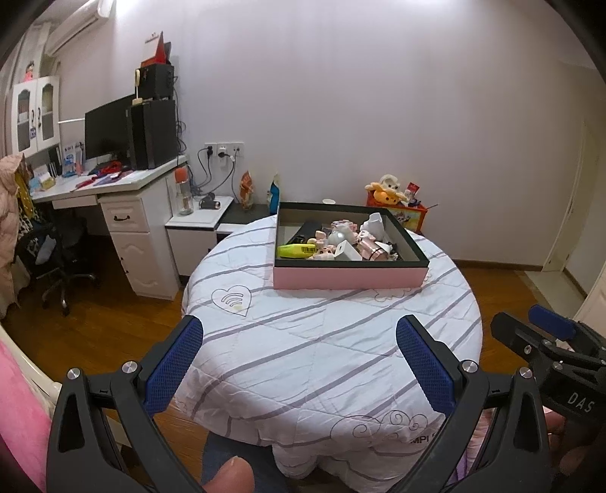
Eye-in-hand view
Prompt: pixel <261, 257> vs pixel <327, 385>, which is further away
Response: Pixel <261, 257> is the more distant one.

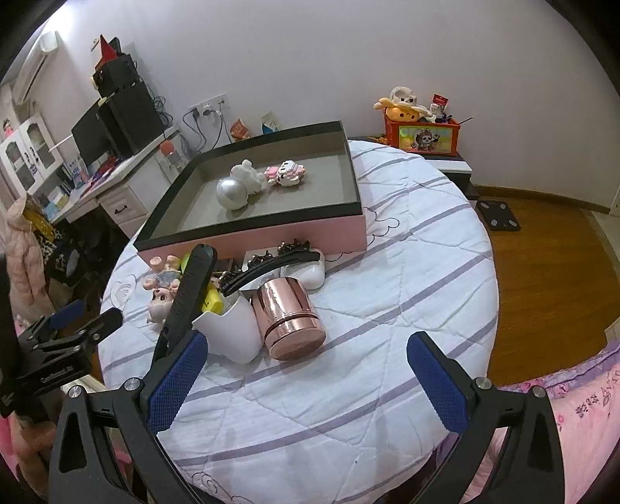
Prompt: pixel <299, 261> vs pixel <232, 177>, which is further away
Response: Pixel <232, 177> is the more distant one.

